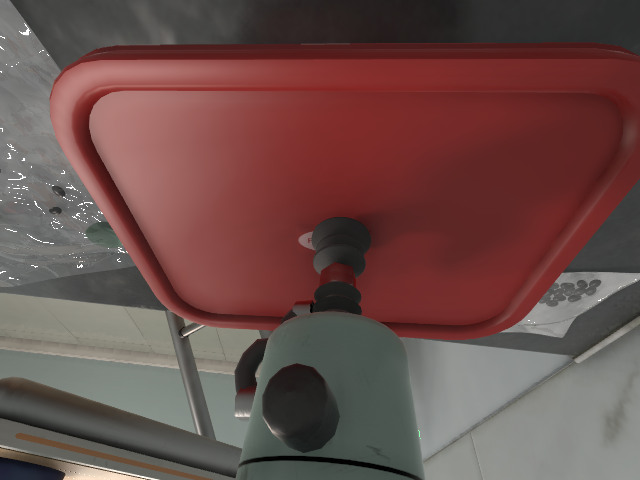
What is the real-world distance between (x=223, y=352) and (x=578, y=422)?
2330mm

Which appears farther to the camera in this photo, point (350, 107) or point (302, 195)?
point (302, 195)

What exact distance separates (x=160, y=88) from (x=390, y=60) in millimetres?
63

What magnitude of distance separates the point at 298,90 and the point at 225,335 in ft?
7.428

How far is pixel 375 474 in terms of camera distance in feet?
0.159

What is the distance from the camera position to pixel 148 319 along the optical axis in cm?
203.7

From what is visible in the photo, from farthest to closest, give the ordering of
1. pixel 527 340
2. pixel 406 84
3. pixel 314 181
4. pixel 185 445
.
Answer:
pixel 185 445 > pixel 527 340 > pixel 314 181 > pixel 406 84

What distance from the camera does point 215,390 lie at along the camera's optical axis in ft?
7.344

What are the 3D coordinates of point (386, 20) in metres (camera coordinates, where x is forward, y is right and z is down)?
(0.151, 0.035, -0.115)

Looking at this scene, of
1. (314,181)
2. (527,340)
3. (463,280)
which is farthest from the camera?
(527,340)

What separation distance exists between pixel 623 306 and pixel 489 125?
34.0 centimetres

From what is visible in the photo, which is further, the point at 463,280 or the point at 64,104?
the point at 463,280

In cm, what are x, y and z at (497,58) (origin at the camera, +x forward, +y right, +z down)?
(7.0, 4.3, -4.4)

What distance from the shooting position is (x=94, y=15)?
159 mm

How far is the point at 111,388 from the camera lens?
2.192 meters

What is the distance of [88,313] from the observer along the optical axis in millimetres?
2044

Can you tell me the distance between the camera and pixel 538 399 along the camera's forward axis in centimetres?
41.2

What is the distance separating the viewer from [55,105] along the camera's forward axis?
8.5 centimetres

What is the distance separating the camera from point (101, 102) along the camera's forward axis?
0.087 metres

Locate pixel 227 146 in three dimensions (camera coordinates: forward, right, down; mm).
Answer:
(95, -30, -31)

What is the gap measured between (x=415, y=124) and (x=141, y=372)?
9.371 ft

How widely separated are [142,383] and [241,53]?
2.803m

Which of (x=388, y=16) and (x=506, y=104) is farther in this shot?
(x=388, y=16)
